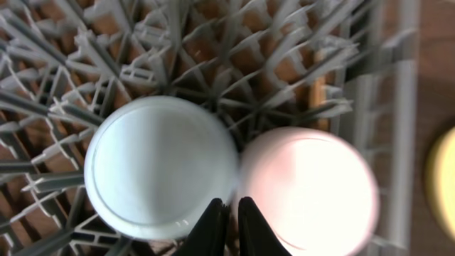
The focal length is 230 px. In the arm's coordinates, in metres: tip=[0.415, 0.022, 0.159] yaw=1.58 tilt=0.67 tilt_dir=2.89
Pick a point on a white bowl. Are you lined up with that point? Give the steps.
White bowl: at (161, 167)
Spot straight below the gripper: (208, 194)
Offset right in the picture ≈ -0.032 m
Offset up in the picture ≈ 0.018 m
Picture right, in the arm's axes = (cos(yaw), sin(yaw)) = (cos(1.58), sin(1.58)) = (-0.009, 1.000)
Picture up, in the arm's axes = (-sin(yaw), cos(yaw)) = (-1.000, -0.009)
Move = offset right × picture right + offset up × picture up = -0.032 × (-0.009, 1.000) + 0.018 × (-1.000, -0.009) = (-0.018, -0.032) m
Goal = tip + move = (0.415, 0.022) + (-0.018, -0.032) = (0.397, -0.010) m
Distance to move = √((-0.018)² + (-0.032)²) = 0.037 m
Lined up (within 0.02 m)? 0.037 ≥ 0.02, so no
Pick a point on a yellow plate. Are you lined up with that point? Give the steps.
Yellow plate: at (439, 177)
Spot straight below the gripper: (208, 194)
Offset right in the picture ≈ 0.312 m
Offset up in the picture ≈ 0.012 m
Picture right, in the arm's axes = (cos(yaw), sin(yaw)) = (cos(1.58), sin(1.58)) = (-0.009, 1.000)
Picture up, in the arm's axes = (-sin(yaw), cos(yaw)) = (-1.000, -0.009)
Move = offset right × picture right + offset up × picture up = 0.312 × (-0.009, 1.000) + 0.012 × (-1.000, -0.009) = (-0.015, 0.312) m
Goal = tip + move = (0.415, 0.022) + (-0.015, 0.312) = (0.400, 0.334) m
Distance to move = √((-0.015)² + 0.312²) = 0.312 m
Lined up (within 0.02 m)? 0.312 ≥ 0.02, so no
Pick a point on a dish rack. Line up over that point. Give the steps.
Dish rack: at (95, 54)
Spot straight below the gripper: (208, 194)
Offset right in the picture ≈ -0.090 m
Offset up in the picture ≈ 0.106 m
Picture right, in the arm's axes = (cos(yaw), sin(yaw)) = (cos(1.58), sin(1.58)) = (-0.009, 1.000)
Picture up, in the arm's axes = (-sin(yaw), cos(yaw)) = (-1.000, -0.009)
Move = offset right × picture right + offset up × picture up = -0.090 × (-0.009, 1.000) + 0.106 × (-1.000, -0.009) = (-0.105, -0.091) m
Goal = tip + move = (0.415, 0.022) + (-0.105, -0.091) = (0.310, -0.069) m
Distance to move = √((-0.105)² + (-0.091)²) = 0.139 m
Already lined up (within 0.02 m)? 0.139 ≥ 0.02, so no
